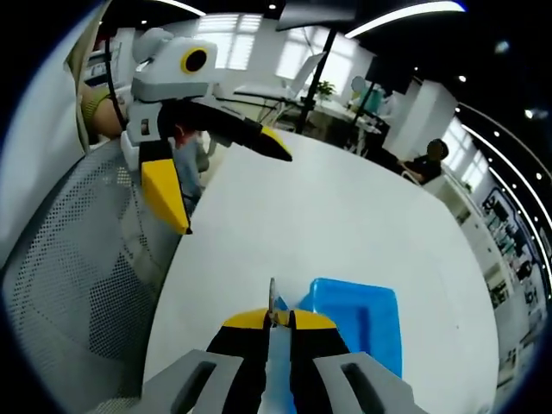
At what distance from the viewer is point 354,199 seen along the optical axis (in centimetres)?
41.0

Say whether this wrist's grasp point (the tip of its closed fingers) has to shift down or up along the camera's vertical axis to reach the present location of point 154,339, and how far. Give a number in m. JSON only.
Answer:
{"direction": "down", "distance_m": 0.064}

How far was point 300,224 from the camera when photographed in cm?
30.2

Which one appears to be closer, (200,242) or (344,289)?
(344,289)

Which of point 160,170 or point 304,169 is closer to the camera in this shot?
point 160,170

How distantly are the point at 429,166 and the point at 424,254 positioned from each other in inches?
66.64

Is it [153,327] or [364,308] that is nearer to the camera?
[153,327]

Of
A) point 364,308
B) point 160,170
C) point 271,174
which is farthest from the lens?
point 271,174

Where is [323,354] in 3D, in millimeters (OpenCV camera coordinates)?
(18, 55, 59)

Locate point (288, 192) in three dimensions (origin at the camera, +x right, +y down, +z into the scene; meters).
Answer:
(0.019, -0.056, 0.353)

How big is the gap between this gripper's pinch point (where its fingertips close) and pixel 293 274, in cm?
11.1

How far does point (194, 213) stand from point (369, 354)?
1.054 feet

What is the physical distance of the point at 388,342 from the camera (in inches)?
5.95

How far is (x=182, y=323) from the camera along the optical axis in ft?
0.504

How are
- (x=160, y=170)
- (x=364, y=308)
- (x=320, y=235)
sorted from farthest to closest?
(x=320, y=235) > (x=364, y=308) > (x=160, y=170)

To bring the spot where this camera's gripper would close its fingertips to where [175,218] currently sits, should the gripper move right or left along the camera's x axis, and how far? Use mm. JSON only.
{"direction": "left", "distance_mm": 62}

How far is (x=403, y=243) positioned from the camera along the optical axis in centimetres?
35.4

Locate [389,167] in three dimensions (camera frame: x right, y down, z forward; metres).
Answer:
(1.257, -0.611, 1.722)

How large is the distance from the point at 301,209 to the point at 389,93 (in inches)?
94.86

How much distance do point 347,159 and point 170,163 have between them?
0.604m

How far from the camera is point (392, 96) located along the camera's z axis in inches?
61.48

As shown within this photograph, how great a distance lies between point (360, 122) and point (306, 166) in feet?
5.665

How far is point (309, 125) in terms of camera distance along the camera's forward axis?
2483 mm

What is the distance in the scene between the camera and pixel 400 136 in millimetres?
3031

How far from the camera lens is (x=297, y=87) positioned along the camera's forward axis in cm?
61.0

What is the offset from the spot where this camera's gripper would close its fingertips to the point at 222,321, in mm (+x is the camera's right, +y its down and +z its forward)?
(-66, 47, 45)

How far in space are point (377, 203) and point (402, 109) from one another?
427.8 cm
